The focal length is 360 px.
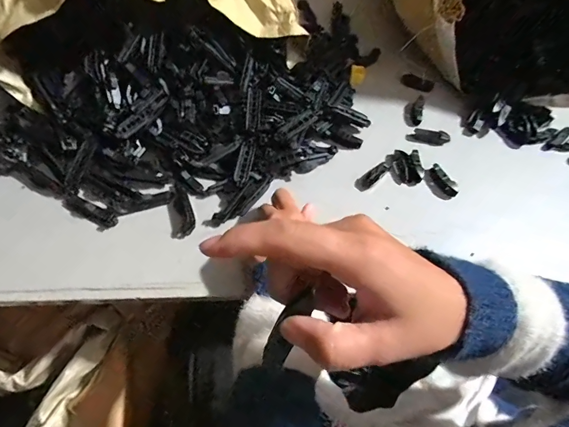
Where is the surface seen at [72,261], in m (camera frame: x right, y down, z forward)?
(-0.243, 0.056, 0.419)

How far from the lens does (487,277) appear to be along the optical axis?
0.696 ft

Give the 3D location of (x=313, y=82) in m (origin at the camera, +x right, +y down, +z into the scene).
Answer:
(0.044, -0.197, 0.552)

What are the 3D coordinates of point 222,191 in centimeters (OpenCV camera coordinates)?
(-8.0, -2.8, 46.6)

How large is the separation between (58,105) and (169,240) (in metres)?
0.243

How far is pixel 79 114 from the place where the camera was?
1.570 feet

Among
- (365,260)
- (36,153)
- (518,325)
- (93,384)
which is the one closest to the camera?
(365,260)

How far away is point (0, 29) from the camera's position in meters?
0.414

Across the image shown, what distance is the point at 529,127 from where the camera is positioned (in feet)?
1.831

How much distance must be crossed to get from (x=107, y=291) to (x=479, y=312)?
0.364 m

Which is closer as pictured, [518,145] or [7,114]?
[7,114]

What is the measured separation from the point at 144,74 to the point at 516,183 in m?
0.562

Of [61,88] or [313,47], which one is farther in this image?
[313,47]

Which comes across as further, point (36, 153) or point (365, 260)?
point (36, 153)

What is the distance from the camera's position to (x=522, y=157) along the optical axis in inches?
22.01

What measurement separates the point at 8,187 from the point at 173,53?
10.62 inches

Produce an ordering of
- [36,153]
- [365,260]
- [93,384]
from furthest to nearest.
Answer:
[93,384], [36,153], [365,260]

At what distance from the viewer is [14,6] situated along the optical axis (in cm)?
42.5

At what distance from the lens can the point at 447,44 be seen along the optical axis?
0.569 meters

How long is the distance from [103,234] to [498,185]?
0.564 m

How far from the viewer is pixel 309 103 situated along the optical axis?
518 mm

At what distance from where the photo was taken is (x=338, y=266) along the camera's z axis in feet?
0.545

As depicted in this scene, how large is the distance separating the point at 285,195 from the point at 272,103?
0.164 m
